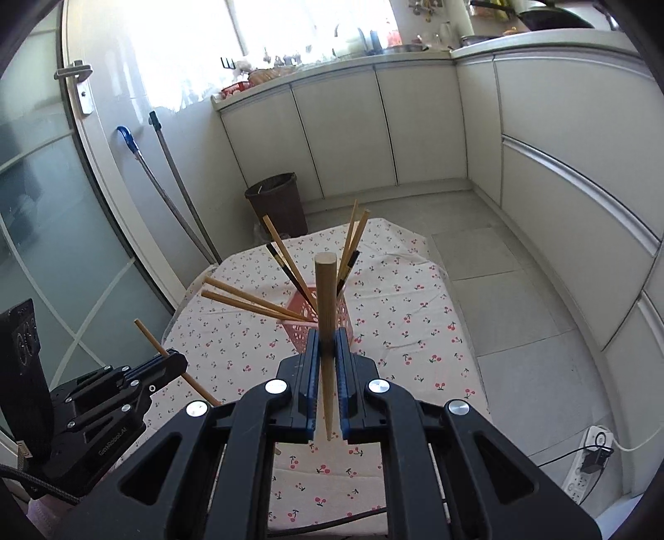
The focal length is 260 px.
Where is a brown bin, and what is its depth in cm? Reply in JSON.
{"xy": [275, 195], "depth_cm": 105.9}
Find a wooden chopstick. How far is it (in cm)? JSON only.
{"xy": [296, 274], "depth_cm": 37.2}
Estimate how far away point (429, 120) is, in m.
1.012
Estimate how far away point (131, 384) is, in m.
0.126
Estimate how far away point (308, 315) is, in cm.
37.9
